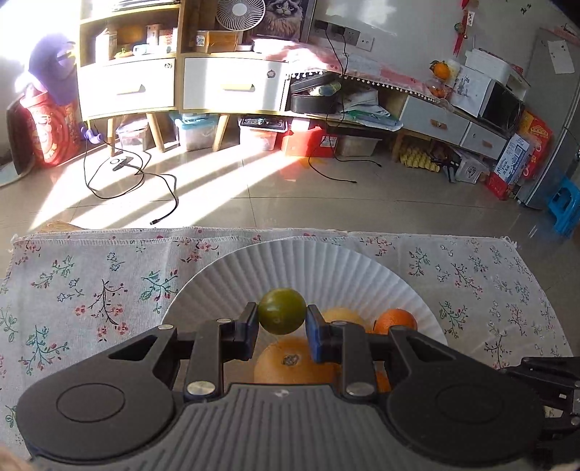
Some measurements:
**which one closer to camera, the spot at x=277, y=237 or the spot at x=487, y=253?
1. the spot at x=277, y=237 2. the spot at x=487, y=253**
1.

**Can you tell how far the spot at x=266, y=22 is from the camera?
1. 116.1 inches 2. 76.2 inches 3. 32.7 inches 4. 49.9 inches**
3.

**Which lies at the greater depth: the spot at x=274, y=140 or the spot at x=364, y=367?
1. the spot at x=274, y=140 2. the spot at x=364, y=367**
1.

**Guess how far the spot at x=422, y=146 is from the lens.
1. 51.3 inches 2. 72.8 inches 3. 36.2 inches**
1.

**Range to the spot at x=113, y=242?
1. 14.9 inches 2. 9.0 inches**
2.

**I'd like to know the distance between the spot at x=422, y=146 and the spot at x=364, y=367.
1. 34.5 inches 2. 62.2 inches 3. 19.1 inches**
2.

